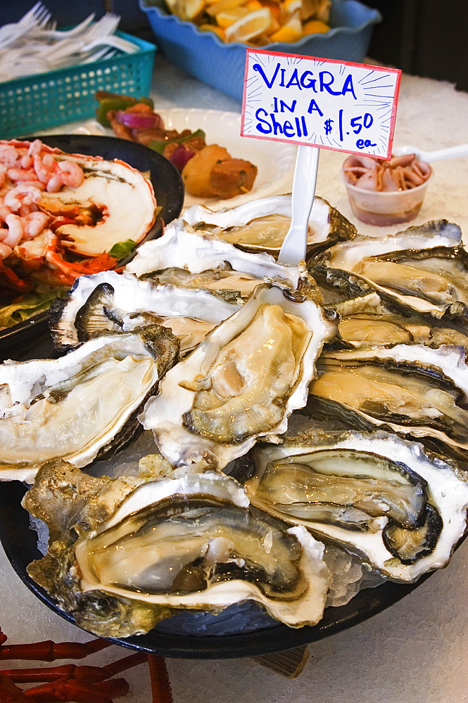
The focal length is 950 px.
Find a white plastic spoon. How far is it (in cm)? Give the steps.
Position in the image: (300, 204)
Opposite edges: (292, 262), (310, 147)
Apparent size = √((310 - 292)² + (262 - 147)²) = 116 px
Physical size ≈ 7.9 cm
Depth = focal length × physical size / apparent size = 950 × 7.9 / 116 = 64.7 cm
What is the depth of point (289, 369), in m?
0.580
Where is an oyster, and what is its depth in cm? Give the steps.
Position in the image: (169, 553)
Opposite edges: (26, 507), (328, 572)
Apparent size = √((328 - 26)² + (572 - 507)²) = 309 px
Physical size ≈ 17.1 cm
Depth = focal length × physical size / apparent size = 950 × 17.1 / 309 = 52.6 cm
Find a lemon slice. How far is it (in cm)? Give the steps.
Position in the image: (250, 26)
Opposite edges: (226, 39), (271, 14)
Apparent size = √((271 - 226)² + (39 - 14)²) = 51 px
Physical size ≈ 5.3 cm
Depth = focal length × physical size / apparent size = 950 × 5.3 / 51 = 98.7 cm
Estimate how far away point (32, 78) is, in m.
0.962
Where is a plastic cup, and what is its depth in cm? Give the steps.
Position in the image: (386, 203)
Opposite edges: (350, 203), (421, 202)
Apparent size = √((421 - 350)² + (203 - 202)²) = 71 px
Physical size ≈ 6.2 cm
Depth = focal length × physical size / apparent size = 950 × 6.2 / 71 = 83.0 cm
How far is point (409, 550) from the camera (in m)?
0.534
